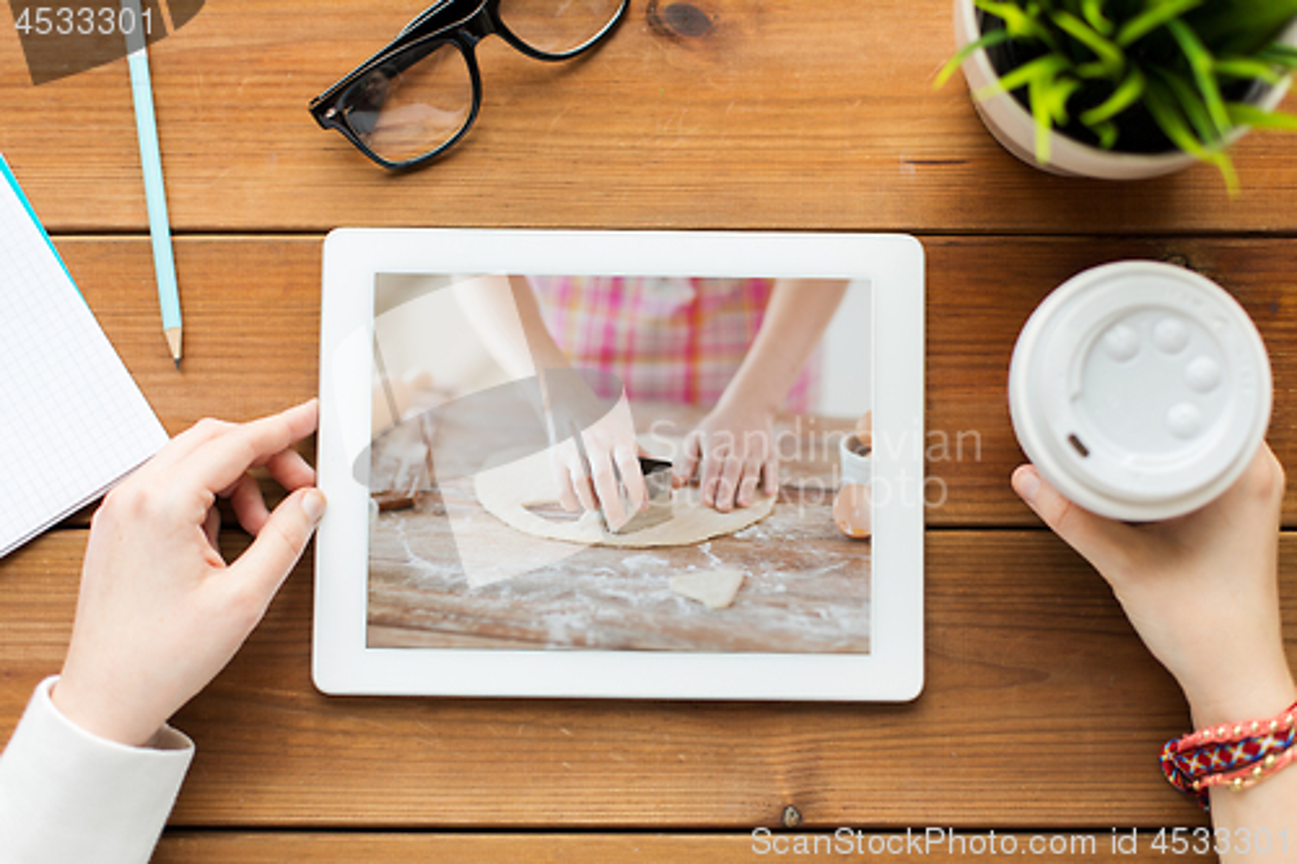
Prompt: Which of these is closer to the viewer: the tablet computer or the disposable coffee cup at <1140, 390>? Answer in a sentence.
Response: The closer one is the disposable coffee cup.

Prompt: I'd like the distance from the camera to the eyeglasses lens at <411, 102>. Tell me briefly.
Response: About 0.380 m.

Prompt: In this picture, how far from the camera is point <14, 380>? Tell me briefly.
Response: 0.376 m or so.

